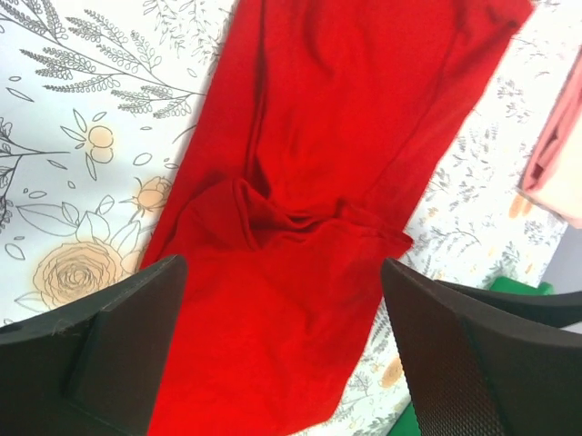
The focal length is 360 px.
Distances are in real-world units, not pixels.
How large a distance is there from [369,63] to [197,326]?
0.664 ft

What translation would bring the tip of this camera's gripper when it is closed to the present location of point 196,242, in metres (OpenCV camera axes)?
(-0.048, -0.006, 0.052)

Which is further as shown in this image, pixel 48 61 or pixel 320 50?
pixel 320 50

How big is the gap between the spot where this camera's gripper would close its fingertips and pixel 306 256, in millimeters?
94

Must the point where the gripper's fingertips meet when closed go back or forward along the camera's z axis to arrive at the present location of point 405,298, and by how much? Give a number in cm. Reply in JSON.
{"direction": "back", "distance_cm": 3.0}

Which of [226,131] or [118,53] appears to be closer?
[118,53]

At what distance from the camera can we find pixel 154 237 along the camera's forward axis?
0.193 m

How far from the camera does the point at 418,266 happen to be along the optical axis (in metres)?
0.368

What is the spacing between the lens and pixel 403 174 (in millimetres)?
285

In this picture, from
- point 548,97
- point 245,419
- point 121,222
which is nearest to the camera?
point 121,222

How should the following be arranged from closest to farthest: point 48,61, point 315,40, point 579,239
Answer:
point 48,61 < point 315,40 < point 579,239

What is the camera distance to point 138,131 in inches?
6.81

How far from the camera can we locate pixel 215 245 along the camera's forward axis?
8.15 inches

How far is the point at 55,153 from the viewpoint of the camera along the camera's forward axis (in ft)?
0.513

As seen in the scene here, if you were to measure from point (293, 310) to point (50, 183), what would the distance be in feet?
0.559

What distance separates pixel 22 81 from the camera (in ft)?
0.466

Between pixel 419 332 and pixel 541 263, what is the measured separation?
2.079ft

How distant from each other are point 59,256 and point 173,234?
0.180 ft

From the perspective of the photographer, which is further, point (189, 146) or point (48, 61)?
point (189, 146)

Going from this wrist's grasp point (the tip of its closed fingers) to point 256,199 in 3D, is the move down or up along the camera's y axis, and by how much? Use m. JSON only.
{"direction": "up", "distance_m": 0.030}

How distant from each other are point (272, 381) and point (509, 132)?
35.6 centimetres

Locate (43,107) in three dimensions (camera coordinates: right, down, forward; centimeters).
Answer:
(-10.2, -4.8, 14.9)

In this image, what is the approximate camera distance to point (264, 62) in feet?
0.633

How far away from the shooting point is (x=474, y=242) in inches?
16.69

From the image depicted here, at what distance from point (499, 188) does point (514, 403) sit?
418 millimetres

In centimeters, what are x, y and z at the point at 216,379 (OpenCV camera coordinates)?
(-4.4, 10.5, 23.5)

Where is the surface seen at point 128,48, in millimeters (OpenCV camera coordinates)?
(-70, -78, 159)
